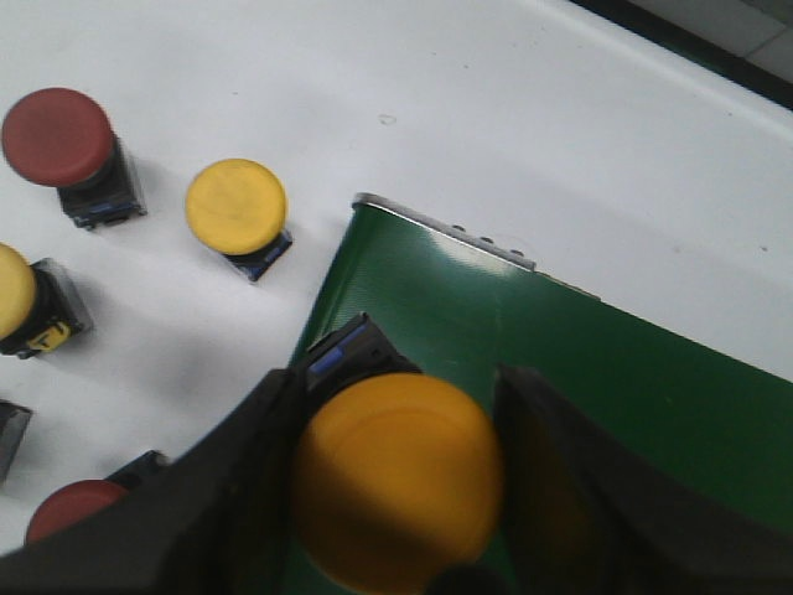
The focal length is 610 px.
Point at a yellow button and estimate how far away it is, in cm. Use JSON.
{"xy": [397, 477], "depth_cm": 10.3}
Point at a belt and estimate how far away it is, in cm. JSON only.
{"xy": [596, 371], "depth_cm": 25.3}
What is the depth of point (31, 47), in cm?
30.6
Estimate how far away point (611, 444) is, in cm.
9.0
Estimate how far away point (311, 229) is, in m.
0.31
